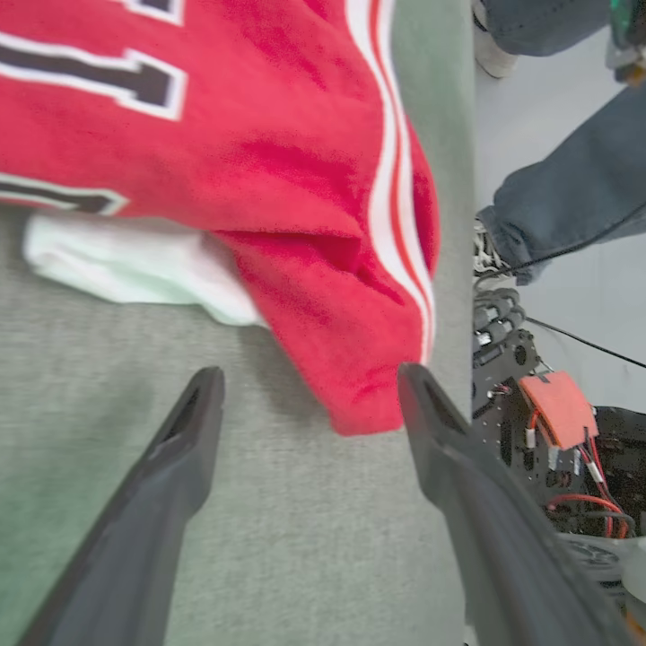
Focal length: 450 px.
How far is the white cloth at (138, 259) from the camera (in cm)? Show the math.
Actual size ≈ 5.7 cm
Edges: (24, 237), (240, 280)
Size in pixels = √((240 - 24)² + (280 - 237)²) = 220 px
Depth = focal length × actual size / size in pixels = 450 × 5.7 / 220 = 11.7 cm
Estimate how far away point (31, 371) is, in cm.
11.2
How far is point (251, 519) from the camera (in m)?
0.141
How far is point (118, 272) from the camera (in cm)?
11.8
